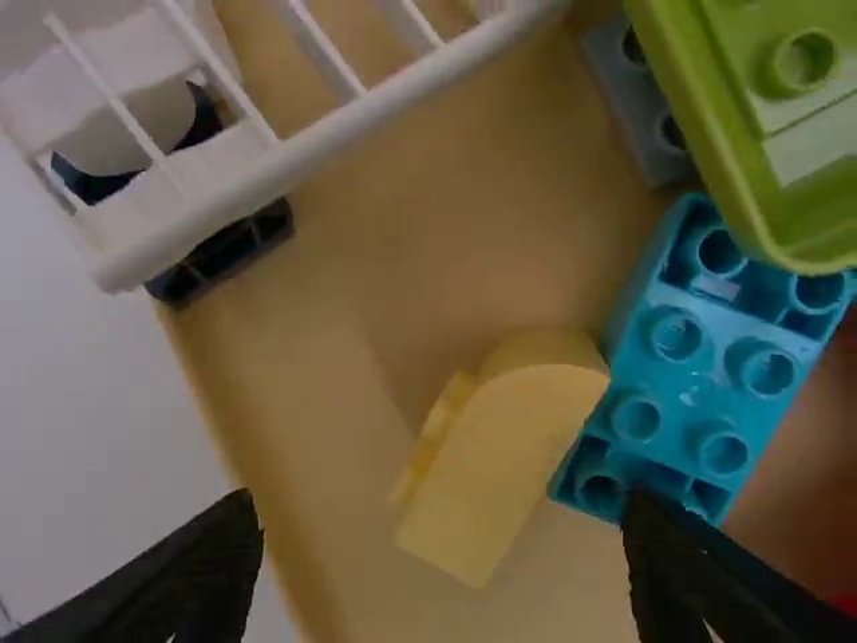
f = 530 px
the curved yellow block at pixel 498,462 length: 55 millimetres
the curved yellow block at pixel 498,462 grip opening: 26 millimetres
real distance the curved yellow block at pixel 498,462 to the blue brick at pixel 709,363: 43 millimetres
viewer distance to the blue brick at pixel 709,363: 97 millimetres
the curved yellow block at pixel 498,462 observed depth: 97 millimetres
